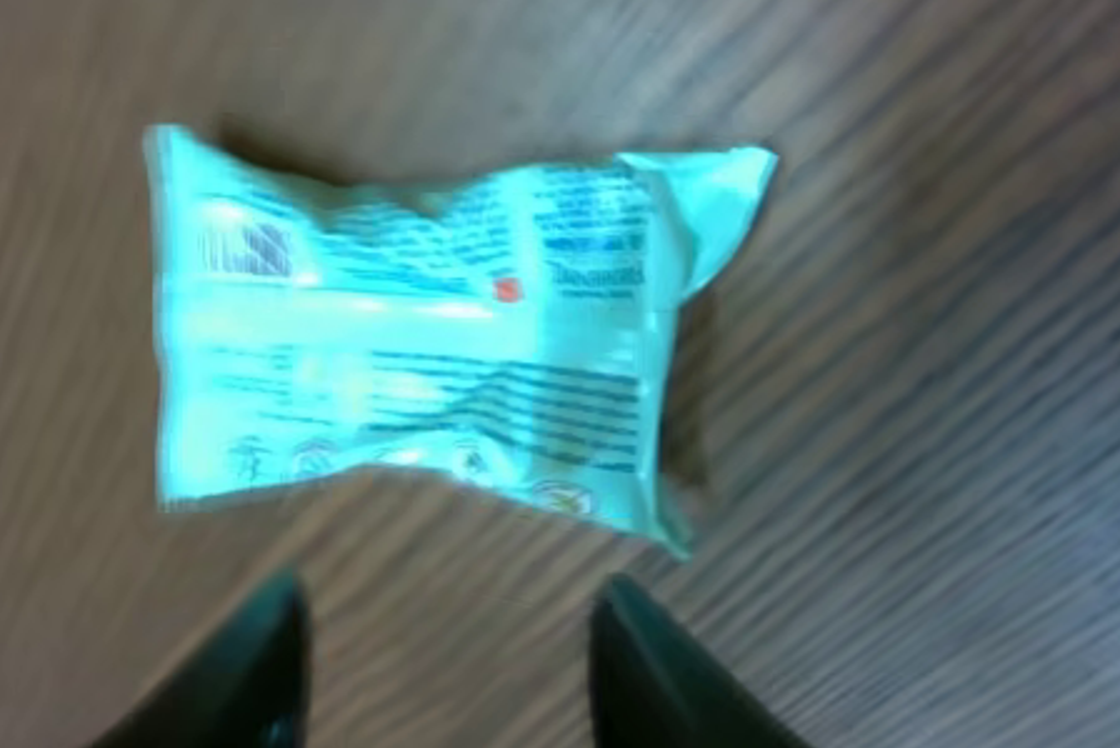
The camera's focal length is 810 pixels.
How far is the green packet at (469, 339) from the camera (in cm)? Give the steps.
True size ≈ 11.4 cm
Edge pixels: (157, 329), (671, 347)
Size in the image = √((671 - 157)² + (347 - 329)²) = 514 px
Distance = focal length × true size / size in the image = 810 × 11.4 / 514 = 18.0 cm
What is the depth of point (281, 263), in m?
0.170
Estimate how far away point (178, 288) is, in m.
0.182
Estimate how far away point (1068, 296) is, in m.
0.141
